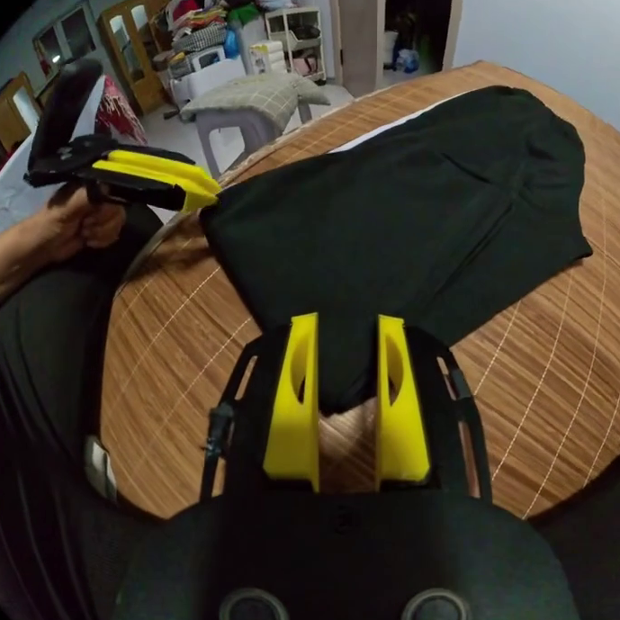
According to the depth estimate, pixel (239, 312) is 27.4 cm from the camera.
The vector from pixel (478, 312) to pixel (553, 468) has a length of 19.8 cm.
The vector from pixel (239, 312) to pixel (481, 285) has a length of 26.7 cm.
